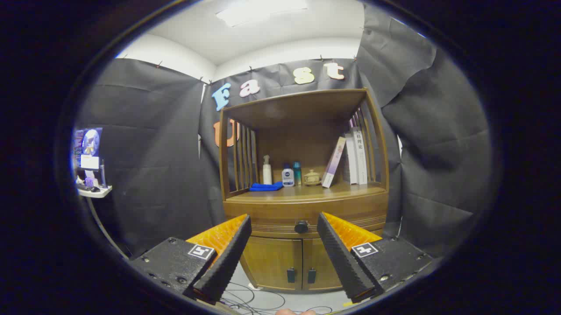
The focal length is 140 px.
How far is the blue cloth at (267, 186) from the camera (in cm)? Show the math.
Actual size ≈ 15.3 cm
Edge pixels: (249, 187), (282, 186)
Size in pixels = √((282 − 249)² + (187 − 186)²) = 33 px
Distance from the camera = focal length × actual size ÷ size in pixels = 140 × 15.3 ÷ 33 = 64.9 cm
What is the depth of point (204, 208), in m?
1.041
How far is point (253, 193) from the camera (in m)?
0.561
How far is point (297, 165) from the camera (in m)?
0.717
